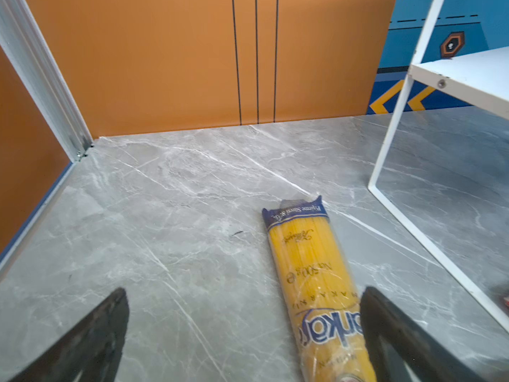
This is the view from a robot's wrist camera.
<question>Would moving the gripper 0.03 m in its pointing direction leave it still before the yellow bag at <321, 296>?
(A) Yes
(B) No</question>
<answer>(A) Yes</answer>
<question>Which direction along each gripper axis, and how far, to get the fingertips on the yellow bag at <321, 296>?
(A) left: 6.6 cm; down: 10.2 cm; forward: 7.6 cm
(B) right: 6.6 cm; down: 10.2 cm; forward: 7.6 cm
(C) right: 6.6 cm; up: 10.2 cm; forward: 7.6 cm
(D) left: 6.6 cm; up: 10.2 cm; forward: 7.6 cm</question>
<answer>(B) right: 6.6 cm; down: 10.2 cm; forward: 7.6 cm</answer>
